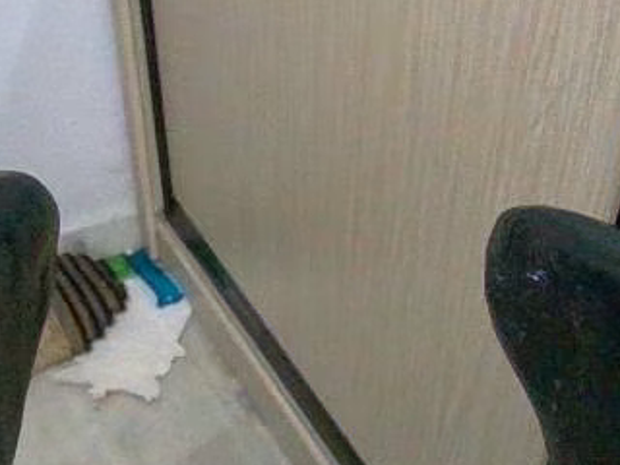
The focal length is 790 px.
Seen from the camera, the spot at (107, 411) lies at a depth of 99.9cm.
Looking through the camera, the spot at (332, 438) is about 88.0cm away.
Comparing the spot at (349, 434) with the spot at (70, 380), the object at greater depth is the spot at (70, 380).
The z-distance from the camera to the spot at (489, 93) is 48.3cm.
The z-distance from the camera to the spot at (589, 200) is 43.9cm.
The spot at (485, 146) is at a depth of 50.0cm.
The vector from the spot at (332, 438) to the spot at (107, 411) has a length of 30.5cm.
